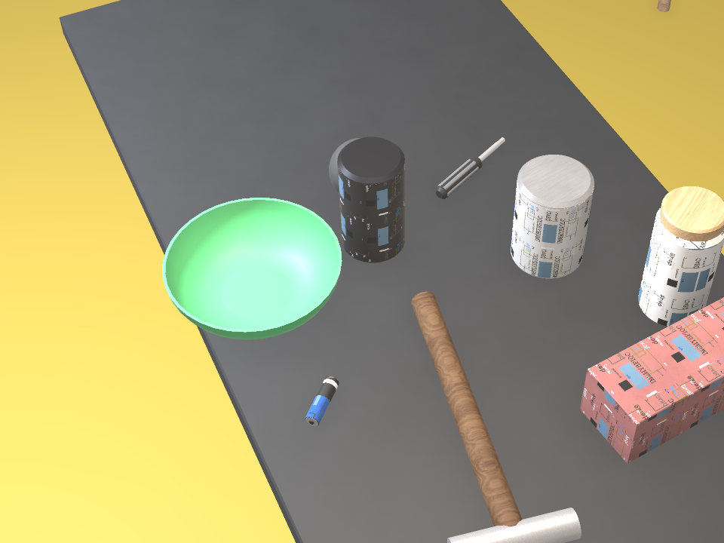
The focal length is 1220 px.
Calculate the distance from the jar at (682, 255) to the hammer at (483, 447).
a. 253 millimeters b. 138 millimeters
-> a
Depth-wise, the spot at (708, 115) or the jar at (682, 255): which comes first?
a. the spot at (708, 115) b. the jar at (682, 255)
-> b
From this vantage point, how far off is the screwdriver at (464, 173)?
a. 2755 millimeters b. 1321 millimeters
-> b
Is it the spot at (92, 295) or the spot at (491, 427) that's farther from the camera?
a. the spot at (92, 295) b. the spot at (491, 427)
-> a
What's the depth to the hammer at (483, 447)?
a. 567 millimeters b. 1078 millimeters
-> b
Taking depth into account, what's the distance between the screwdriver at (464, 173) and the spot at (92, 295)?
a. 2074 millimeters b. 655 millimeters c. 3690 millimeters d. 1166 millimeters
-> d
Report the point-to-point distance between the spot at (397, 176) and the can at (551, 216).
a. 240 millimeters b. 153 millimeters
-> b
